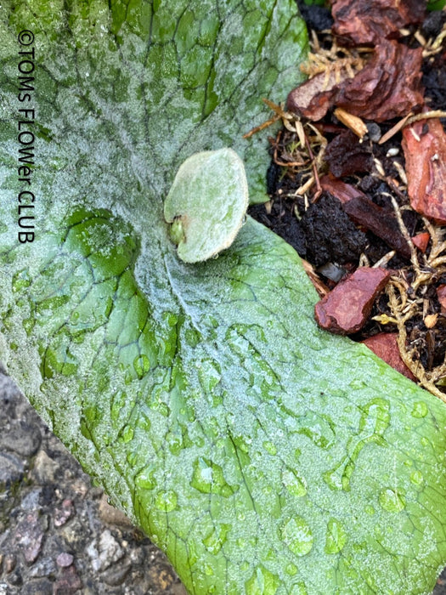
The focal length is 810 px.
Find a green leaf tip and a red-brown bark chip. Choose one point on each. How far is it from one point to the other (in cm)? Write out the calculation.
Green leaf tip: pixel (206, 204), depth ≈ 22.9 cm
Red-brown bark chip: pixel (366, 87), depth ≈ 24.6 cm
Offset in the image plane ≈ 6.1 cm
Depth offset = 24.6 − 22.9 = 1.7 cm
Distance = √(offset in the image plane² + depth offset²) = √(6.1² + 1.7²) = 6.3 cm
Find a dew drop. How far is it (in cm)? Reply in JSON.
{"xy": [210, 478], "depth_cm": 20.8}
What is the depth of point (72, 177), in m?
0.216
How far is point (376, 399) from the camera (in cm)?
22.0
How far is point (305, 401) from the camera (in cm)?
21.9
